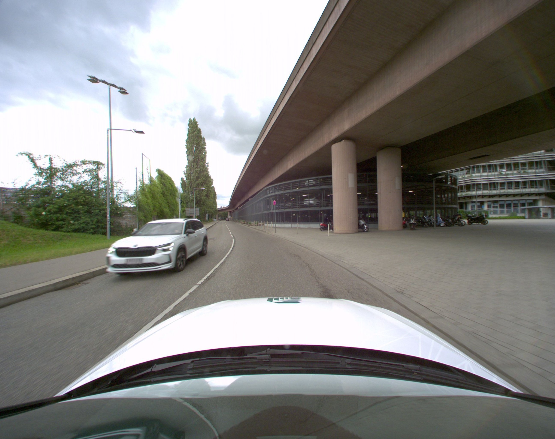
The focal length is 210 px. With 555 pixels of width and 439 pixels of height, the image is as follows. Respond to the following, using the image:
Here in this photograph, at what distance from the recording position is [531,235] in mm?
10405

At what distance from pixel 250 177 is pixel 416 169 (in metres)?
30.3

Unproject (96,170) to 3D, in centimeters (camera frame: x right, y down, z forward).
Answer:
(-1474, -373, 1652)

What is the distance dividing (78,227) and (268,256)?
15127 millimetres

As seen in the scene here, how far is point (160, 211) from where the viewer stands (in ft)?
84.9

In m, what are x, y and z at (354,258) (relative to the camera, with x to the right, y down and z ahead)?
(2.48, 1.33, 7.05)

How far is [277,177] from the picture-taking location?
109 ft

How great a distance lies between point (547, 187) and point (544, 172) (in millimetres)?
11103

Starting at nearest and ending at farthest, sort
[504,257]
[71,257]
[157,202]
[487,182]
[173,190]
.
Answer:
[504,257], [71,257], [157,202], [173,190], [487,182]

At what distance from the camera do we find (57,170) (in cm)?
1512

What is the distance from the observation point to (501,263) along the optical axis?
5362mm

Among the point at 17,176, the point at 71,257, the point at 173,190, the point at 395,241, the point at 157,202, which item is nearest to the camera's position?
the point at 71,257

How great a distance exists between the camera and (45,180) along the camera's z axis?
14837 millimetres

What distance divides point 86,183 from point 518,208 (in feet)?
227

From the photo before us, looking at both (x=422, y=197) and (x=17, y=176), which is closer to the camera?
(x=17, y=176)

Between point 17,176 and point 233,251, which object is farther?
point 17,176

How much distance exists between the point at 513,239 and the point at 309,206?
1906 centimetres

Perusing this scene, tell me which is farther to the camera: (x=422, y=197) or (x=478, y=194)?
(x=478, y=194)

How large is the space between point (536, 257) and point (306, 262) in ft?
20.6

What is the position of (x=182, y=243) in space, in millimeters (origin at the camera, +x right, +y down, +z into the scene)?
(-3170, 803, 6646)

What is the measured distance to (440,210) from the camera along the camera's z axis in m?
25.1

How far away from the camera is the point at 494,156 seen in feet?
75.5

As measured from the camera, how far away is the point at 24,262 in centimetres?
708
